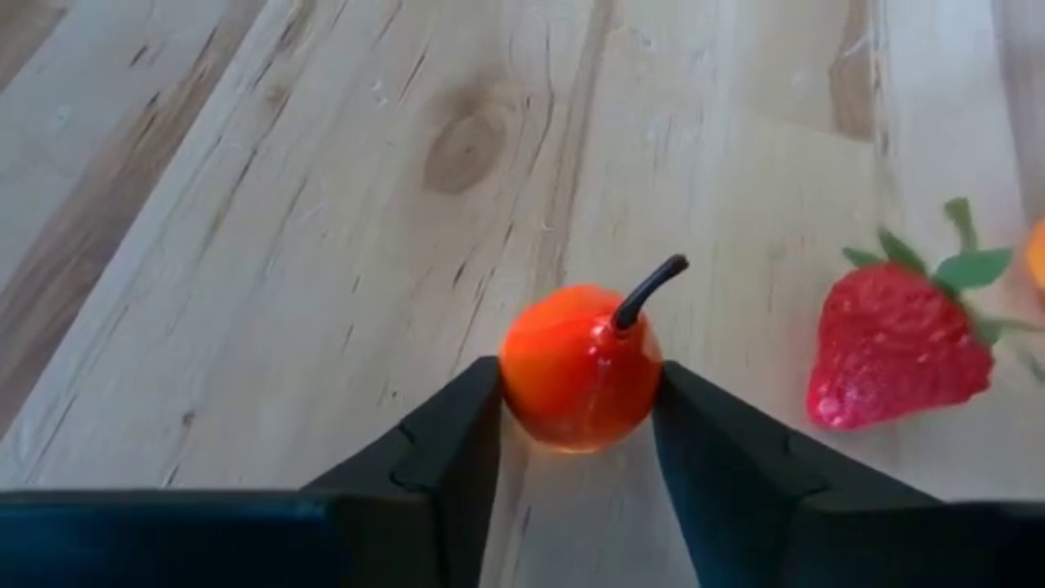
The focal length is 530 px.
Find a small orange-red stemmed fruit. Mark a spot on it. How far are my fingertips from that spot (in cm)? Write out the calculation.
Where the fingertips would meet: at (574, 390), depth ≈ 11.0 cm
Small orange-red stemmed fruit: at (578, 363), depth ≈ 9.1 cm
Forward = object depth - fingertip depth = 9.1 - 11.0 = -1.9 cm
Right of the fingertips ≈ -0.1 cm
Down from the fingertips ≈ -0.8 cm
Distance = √(forward² + right² + down²) = √((-1.9)² + (-0.1)² + (-0.8)²) = 2.1 cm
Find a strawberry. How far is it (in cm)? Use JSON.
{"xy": [902, 345], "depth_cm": 9.9}
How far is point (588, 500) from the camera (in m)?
0.11
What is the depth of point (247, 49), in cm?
13.7
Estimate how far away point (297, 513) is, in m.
0.03
